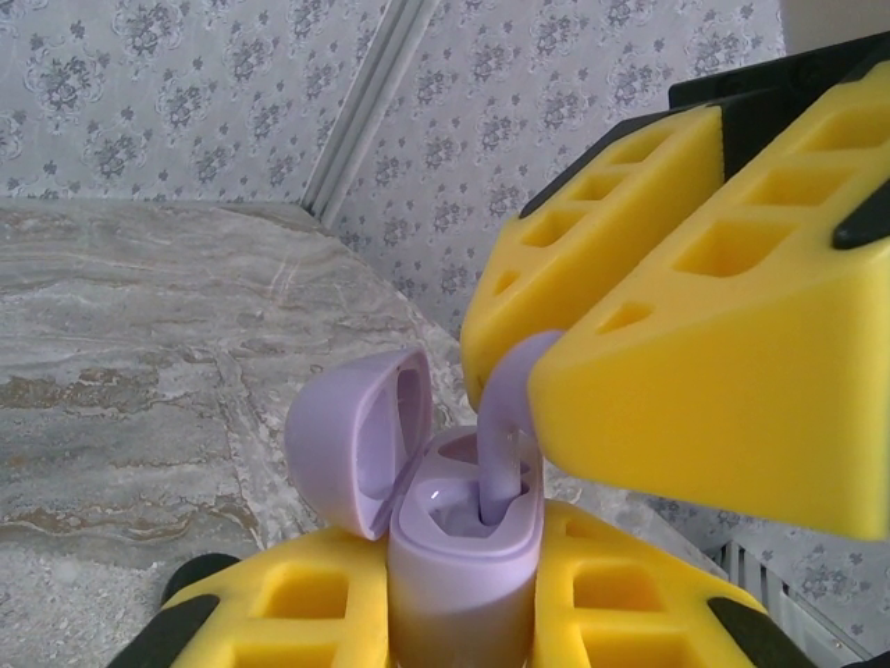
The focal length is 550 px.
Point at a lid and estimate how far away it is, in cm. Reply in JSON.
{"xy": [359, 420], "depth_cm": 6.9}
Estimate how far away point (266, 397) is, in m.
0.44
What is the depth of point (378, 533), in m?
0.07
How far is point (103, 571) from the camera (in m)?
0.28
